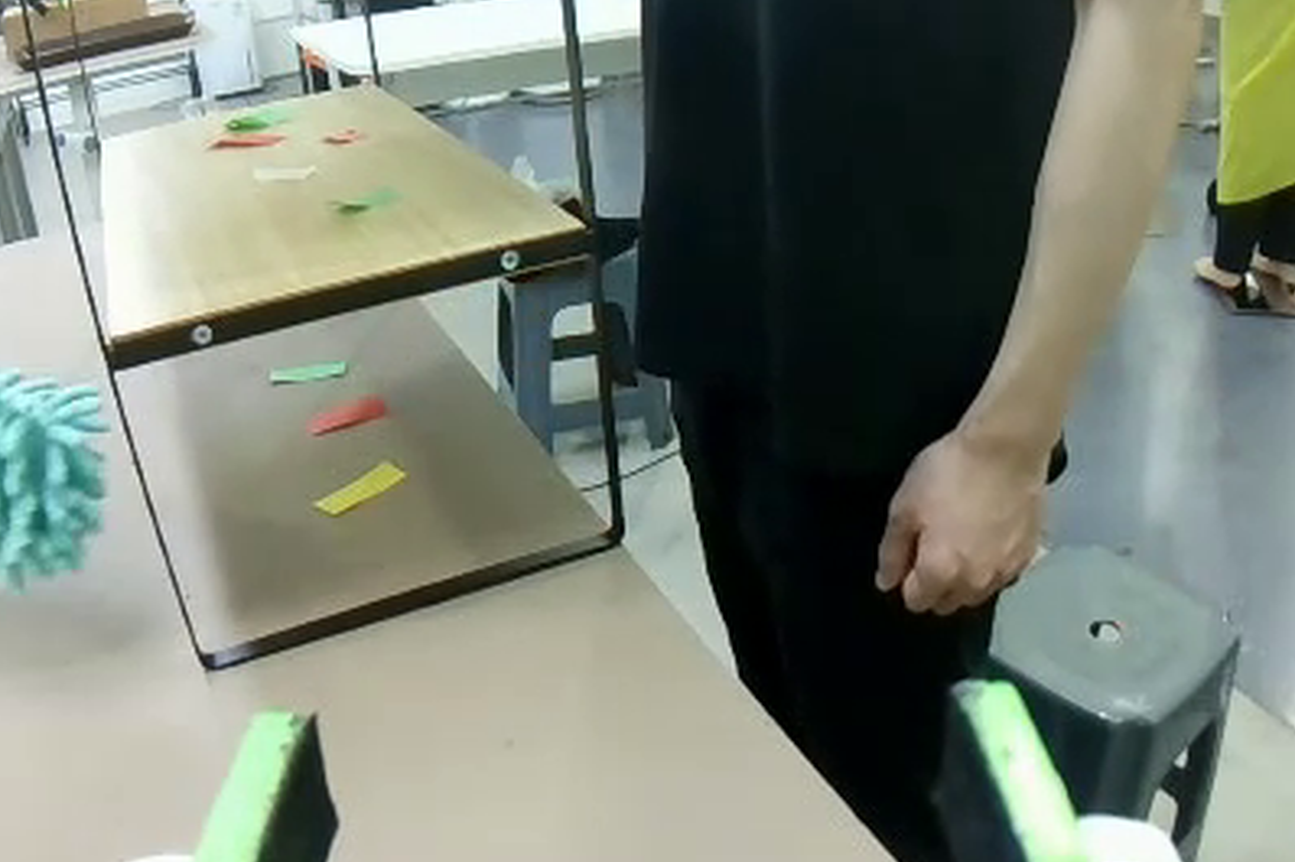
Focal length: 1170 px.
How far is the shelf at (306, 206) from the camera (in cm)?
59.7
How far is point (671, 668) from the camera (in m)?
0.48
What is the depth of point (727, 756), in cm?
43.2
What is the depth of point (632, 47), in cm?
203.4
